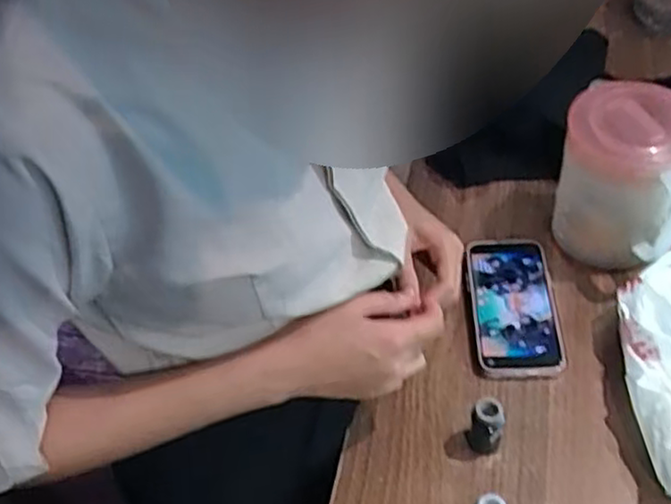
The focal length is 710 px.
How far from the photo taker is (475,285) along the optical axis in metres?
0.717

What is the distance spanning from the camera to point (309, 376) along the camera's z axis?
519 mm

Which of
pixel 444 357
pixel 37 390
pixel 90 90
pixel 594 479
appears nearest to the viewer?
pixel 90 90

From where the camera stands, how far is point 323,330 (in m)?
0.517

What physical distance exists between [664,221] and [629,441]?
20.1 cm

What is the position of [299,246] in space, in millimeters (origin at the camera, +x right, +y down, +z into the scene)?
(-23, -4, 466)

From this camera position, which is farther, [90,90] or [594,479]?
[594,479]

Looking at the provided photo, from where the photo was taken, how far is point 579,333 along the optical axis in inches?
26.62

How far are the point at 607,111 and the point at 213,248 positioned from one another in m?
0.420

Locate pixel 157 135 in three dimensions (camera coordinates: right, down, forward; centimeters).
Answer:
(-9.6, -6.3, 39.0)

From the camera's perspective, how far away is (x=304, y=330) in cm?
51.7

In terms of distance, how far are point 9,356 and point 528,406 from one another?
16.97 inches

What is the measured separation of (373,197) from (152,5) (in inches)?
9.00

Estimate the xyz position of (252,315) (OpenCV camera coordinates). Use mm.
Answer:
(-58, 44, 497)

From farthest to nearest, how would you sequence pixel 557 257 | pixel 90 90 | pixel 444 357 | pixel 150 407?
pixel 557 257 > pixel 444 357 > pixel 150 407 > pixel 90 90

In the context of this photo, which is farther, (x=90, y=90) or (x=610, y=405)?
(x=610, y=405)

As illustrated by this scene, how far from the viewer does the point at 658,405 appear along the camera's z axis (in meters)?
0.562

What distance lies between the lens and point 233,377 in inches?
20.02

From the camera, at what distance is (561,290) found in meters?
0.715

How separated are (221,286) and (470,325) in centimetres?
32.3

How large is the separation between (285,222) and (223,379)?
13.1cm

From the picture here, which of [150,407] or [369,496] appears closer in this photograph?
[150,407]

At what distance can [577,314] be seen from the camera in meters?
0.694
